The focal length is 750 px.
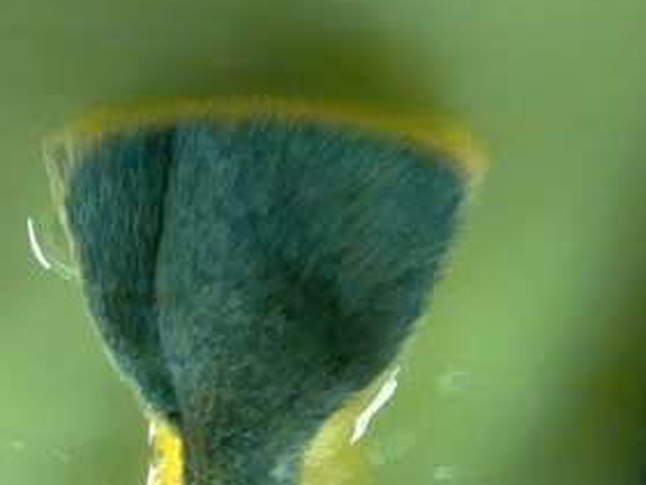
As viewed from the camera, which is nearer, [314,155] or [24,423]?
[314,155]

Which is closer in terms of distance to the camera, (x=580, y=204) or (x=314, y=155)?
(x=314, y=155)

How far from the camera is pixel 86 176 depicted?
0.088m

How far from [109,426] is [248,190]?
5.4cm

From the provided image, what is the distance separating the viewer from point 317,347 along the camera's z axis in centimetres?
9.1

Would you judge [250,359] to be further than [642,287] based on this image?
No

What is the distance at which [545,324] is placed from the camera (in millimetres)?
119

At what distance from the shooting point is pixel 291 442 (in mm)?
93

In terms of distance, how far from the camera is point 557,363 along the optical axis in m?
0.120

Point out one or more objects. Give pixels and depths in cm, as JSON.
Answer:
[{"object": "grey-and-yellow sponge", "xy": [261, 336], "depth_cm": 9.0}]

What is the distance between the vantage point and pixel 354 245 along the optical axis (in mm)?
91

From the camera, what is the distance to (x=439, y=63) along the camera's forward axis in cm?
11.1

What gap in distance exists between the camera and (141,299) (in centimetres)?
8.9

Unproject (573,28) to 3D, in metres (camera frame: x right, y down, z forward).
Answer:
(0.035, -0.030, 0.111)

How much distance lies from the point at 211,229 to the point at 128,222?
10 mm

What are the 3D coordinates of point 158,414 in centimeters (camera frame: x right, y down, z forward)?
(-2.1, 2.2, 9.3)

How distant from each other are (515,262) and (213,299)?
0.051 meters

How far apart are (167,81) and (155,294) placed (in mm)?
36
